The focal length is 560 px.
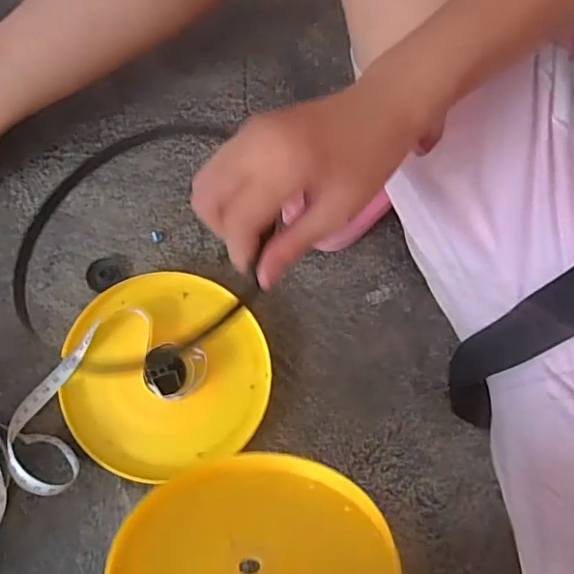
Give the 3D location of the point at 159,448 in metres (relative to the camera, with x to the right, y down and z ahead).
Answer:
(-0.089, 0.114, 0.373)

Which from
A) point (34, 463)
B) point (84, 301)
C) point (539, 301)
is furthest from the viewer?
point (84, 301)

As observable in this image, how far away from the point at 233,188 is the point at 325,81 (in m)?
0.294

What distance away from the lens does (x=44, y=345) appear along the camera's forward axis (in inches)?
15.58

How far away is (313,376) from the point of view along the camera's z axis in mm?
415

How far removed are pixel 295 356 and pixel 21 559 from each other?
0.238 metres

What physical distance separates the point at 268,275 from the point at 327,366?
0.180 metres

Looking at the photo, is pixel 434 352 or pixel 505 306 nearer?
pixel 505 306

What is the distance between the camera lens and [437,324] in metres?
0.438

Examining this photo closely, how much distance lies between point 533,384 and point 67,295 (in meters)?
0.322

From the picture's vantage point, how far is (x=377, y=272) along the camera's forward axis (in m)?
0.449

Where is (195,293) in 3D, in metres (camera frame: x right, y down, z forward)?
(-0.069, 0.006, 0.408)

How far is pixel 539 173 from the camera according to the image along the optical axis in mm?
326

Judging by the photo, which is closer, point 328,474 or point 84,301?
point 328,474

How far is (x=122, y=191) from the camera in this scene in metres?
0.448

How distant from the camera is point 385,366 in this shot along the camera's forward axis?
424 mm

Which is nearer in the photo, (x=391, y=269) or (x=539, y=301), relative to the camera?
(x=539, y=301)

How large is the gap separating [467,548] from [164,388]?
237 mm

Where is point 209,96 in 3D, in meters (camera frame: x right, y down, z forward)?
(-0.069, -0.161, 0.486)

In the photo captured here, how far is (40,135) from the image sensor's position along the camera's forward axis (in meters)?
0.451

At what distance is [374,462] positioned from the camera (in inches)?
15.71

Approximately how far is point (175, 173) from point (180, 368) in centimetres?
16.9

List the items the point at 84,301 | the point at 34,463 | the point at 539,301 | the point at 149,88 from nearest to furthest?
the point at 539,301
the point at 34,463
the point at 84,301
the point at 149,88
